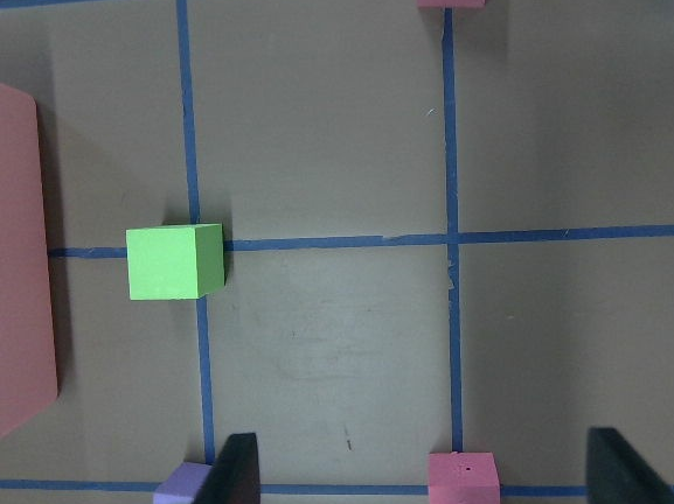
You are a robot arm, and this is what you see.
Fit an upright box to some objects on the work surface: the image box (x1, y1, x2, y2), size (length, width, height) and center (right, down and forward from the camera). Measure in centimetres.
1. green cube: [126, 224, 224, 300]; [6.4, 6.0, 6.7]; [-13.6, 0.5, 49.0] cm

